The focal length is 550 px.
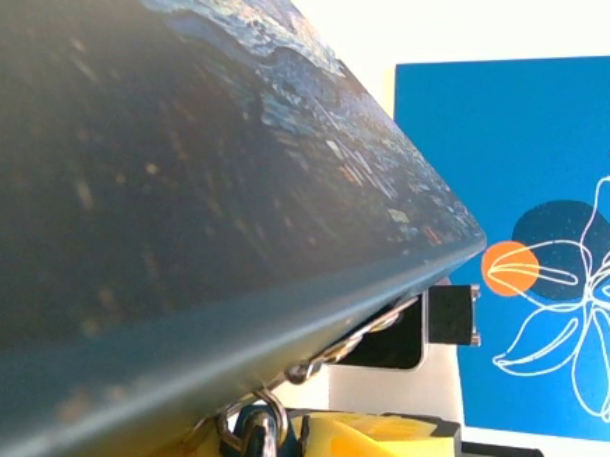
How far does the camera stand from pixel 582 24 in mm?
613

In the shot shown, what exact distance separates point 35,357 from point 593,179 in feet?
2.19

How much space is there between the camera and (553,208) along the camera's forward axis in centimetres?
62.5

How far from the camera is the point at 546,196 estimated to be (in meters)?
0.62

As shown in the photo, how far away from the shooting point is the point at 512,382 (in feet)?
2.10

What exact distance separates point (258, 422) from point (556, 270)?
2.028 ft

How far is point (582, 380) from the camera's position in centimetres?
62.4

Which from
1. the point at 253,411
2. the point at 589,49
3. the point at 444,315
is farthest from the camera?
the point at 589,49

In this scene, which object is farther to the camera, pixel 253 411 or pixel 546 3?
pixel 546 3

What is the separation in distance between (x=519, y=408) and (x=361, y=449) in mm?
631

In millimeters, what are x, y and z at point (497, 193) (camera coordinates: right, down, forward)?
(213, -38, 635)

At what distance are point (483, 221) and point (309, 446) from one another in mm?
594

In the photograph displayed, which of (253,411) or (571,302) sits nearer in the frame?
(253,411)

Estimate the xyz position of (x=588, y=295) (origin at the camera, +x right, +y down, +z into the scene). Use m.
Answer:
(0.306, 0.074, 0.621)

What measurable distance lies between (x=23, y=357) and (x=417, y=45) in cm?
66.4

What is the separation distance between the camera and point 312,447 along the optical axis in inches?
3.15

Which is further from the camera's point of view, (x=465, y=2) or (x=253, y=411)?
(x=465, y=2)

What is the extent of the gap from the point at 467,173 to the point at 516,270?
12.1 centimetres

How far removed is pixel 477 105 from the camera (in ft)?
2.08

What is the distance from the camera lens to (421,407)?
8.06 inches

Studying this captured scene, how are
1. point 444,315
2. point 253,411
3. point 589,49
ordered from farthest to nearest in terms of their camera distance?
point 589,49, point 444,315, point 253,411

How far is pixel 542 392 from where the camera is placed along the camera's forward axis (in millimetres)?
633

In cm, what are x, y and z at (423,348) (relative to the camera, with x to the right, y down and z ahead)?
(4.3, 4.5, 20.6)
